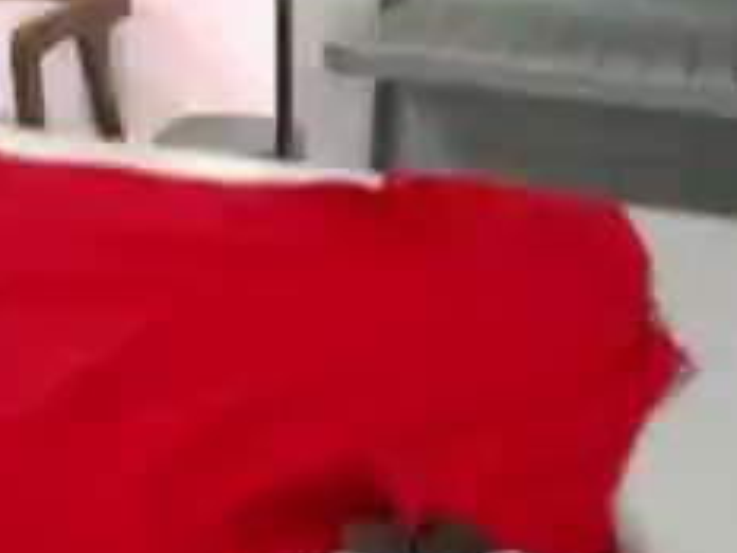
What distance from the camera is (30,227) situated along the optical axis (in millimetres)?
592

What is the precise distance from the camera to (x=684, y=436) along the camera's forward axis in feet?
1.369

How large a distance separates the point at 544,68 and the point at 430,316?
2.938ft

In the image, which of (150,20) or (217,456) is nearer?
(217,456)

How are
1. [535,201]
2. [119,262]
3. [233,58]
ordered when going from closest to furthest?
[119,262] < [535,201] < [233,58]

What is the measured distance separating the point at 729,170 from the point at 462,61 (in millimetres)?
528

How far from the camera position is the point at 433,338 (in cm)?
48.3

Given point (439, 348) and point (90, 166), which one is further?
point (90, 166)

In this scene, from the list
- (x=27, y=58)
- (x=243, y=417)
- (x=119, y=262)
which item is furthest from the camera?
(x=27, y=58)

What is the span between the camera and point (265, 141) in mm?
1819

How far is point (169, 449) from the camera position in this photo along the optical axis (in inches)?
15.22

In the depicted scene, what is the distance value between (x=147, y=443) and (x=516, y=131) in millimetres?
1404

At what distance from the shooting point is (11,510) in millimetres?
352

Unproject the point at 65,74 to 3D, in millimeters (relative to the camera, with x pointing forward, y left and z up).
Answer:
(2164, 616, 408)

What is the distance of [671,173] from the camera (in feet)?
5.461

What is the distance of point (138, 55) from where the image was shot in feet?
7.163

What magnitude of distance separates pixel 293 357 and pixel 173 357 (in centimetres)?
5.2

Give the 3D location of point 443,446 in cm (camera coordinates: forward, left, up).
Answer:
(39.6, -2.8, -6.4)

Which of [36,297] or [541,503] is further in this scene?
[36,297]

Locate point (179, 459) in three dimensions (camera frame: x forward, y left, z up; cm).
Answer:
(38.3, 6.9, -6.7)

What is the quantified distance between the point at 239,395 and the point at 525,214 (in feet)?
0.895

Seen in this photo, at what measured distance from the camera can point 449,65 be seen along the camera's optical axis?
137.1 cm

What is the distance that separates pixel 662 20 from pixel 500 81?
383mm
